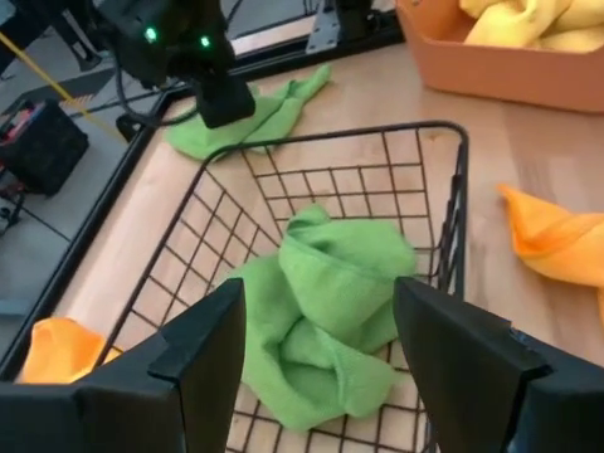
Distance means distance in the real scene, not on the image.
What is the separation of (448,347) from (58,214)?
10.604 feet

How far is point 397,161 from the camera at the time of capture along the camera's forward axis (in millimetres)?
480

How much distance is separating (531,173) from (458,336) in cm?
39.4

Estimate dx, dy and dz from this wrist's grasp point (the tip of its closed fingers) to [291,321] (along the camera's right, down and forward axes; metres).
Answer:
(-0.013, 0.054, 0.208)

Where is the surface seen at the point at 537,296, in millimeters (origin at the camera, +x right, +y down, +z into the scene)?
(187, 56, 332)

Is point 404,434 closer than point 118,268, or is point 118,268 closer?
point 404,434

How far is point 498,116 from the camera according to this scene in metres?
0.474

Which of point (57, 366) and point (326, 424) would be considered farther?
point (57, 366)

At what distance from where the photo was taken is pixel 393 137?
0.509 metres

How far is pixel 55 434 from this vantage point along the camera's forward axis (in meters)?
0.034

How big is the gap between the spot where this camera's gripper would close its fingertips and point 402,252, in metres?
0.211

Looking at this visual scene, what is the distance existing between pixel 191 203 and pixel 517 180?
0.397 m

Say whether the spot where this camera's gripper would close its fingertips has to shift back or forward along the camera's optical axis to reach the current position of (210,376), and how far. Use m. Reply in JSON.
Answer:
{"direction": "back", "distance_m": 0.037}

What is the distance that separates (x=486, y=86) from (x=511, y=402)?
48.5cm

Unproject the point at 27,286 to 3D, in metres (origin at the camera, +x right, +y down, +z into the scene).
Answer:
(-1.691, 0.368, 2.396)

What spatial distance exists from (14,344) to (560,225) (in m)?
0.597

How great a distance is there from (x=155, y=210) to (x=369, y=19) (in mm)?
444

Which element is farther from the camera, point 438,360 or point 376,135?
point 376,135

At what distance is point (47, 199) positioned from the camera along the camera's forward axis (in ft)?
9.798

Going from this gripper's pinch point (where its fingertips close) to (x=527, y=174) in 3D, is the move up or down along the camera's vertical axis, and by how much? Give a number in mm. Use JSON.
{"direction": "up", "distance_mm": 71}

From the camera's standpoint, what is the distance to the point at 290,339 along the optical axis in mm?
314

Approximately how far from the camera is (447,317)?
0.079 m

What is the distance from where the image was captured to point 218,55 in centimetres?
43.7

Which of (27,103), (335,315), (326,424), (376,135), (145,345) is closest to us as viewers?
(145,345)

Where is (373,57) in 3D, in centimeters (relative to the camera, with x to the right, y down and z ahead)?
(11.1, -26.6, 64.9)

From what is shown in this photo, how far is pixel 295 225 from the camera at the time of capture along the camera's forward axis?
1.131ft

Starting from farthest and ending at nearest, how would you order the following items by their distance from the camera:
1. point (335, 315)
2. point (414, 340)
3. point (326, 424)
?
1. point (326, 424)
2. point (335, 315)
3. point (414, 340)
